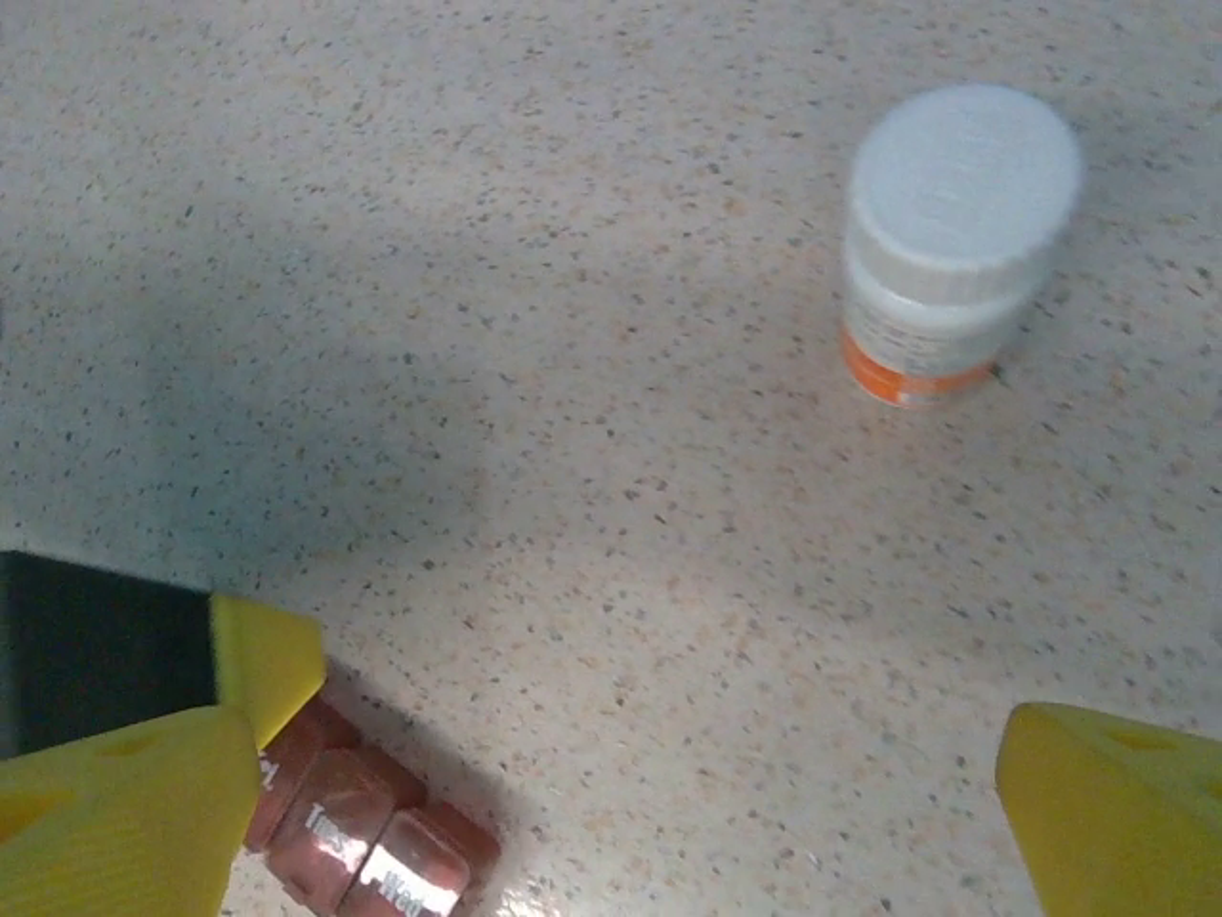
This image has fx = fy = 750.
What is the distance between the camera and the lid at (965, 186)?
14.0 cm
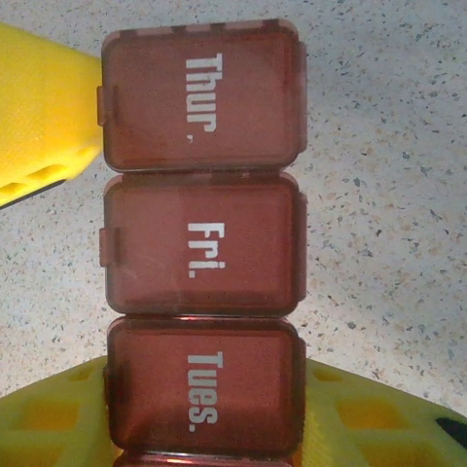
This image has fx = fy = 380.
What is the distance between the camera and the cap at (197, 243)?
7.3 cm
